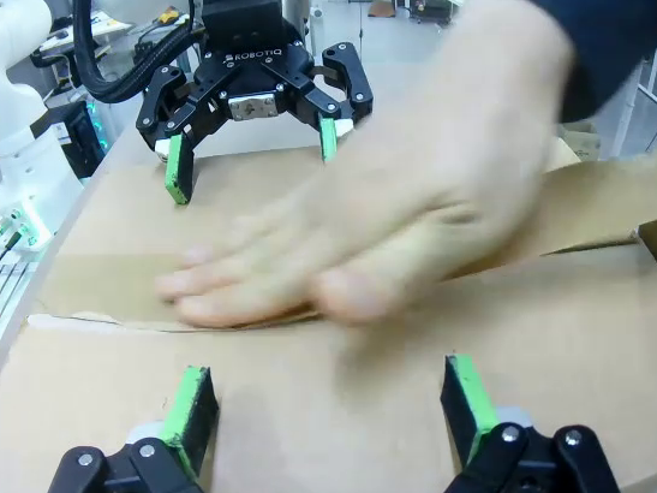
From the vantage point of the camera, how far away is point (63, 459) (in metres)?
0.084

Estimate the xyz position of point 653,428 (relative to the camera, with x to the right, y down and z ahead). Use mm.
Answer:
(121, 67, 118)

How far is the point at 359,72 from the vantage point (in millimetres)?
258

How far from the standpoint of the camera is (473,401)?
0.110 metres

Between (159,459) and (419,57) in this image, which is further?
(419,57)

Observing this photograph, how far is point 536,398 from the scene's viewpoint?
136mm

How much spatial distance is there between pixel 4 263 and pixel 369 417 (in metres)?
0.700

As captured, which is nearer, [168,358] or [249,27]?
[168,358]

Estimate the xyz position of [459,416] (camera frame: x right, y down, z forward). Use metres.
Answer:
(0.039, 0.050, 0.117)

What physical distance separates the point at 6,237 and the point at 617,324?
2.461 ft

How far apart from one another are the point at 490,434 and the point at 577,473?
25 mm

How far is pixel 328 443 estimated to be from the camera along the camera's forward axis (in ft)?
0.430

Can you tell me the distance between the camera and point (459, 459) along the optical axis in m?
0.117

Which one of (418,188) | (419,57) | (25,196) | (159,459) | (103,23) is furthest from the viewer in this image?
(419,57)

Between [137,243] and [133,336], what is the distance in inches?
2.70

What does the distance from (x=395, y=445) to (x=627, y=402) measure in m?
0.091

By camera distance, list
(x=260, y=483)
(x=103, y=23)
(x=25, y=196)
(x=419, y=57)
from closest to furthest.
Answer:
(x=260, y=483) < (x=25, y=196) < (x=103, y=23) < (x=419, y=57)

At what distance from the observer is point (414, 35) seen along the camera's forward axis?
3342mm

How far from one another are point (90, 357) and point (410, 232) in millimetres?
138

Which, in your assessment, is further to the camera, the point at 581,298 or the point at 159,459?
the point at 581,298

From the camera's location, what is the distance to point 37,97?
0.502m

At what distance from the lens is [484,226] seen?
0.144 metres

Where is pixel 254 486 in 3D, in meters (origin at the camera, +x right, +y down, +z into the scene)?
(-0.023, 0.075, 0.120)
